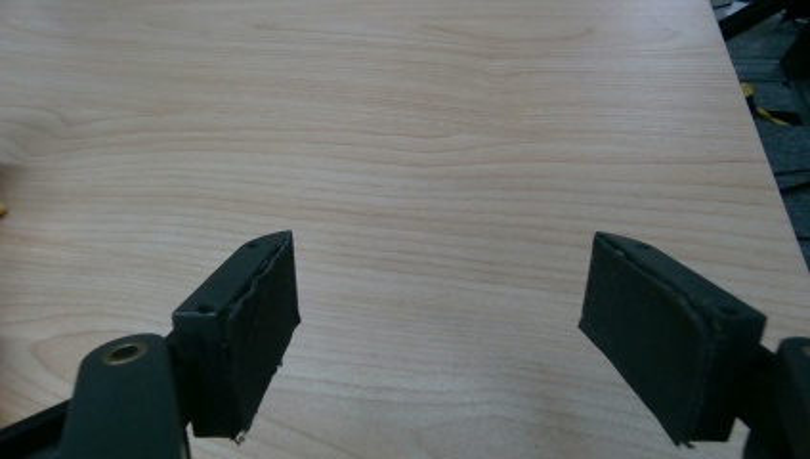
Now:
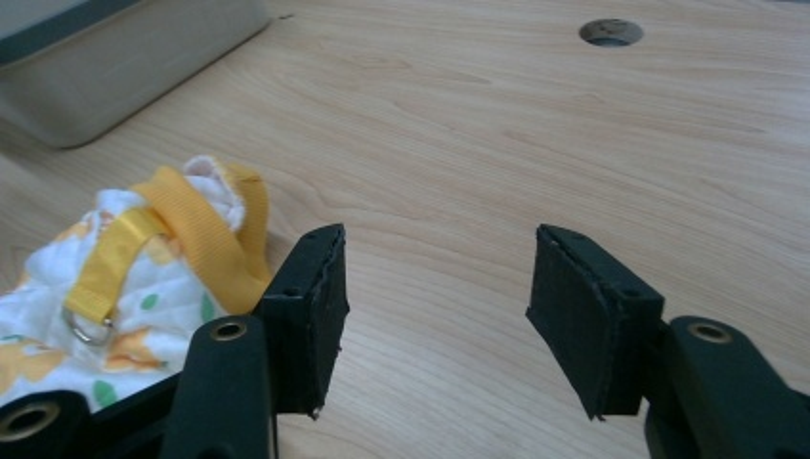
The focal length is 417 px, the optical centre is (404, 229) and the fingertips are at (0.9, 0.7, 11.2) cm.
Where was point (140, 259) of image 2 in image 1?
out of view
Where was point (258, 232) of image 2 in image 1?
out of view
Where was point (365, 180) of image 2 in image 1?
[112, 95]
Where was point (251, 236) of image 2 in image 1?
out of view
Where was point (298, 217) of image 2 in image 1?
[36, 142]
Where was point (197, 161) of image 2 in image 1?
out of view
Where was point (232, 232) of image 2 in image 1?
out of view
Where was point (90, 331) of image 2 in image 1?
out of view
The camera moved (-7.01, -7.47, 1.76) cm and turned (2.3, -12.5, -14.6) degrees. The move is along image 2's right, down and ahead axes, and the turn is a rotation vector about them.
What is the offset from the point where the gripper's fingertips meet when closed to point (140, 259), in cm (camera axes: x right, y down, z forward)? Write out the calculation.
Same point in image 1: out of view, so can't triangulate
Depth by eye ≈ 16.6 cm
Right of the camera = (x - centre x) × depth / focal length = (140 - 404) × 16.6 / 417 = -10.5 cm
Down from the camera = (y - centre y) × depth / focal length = (259 - 229) × 16.6 / 417 = 1.2 cm
Offset = (right, down, depth) - fingertips = (-10.5, 1.2, 16.6) - (0.9, 0.7, 11.2) = (-11.4, 0.5, 5.4) cm
Would closing now pinch that exact spot? no
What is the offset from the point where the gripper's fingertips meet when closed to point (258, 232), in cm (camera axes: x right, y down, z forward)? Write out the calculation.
Same point in image 1: out of view, so can't triangulate
Depth by eye ≈ 21.2 cm
Right of the camera = (x - centre x) × depth / focal length = (258 - 404) × 21.2 / 417 = -7.4 cm
Down from the camera = (y - centre y) × depth / focal length = (232 - 229) × 21.2 / 417 = 0.2 cm
Offset = (right, down, depth) - fingertips = (-7.4, 0.2, 21.2) - (0.9, 0.7, 11.2) = (-8.3, -0.5, 10.0) cm
Would closing now pinch that exact spot? no
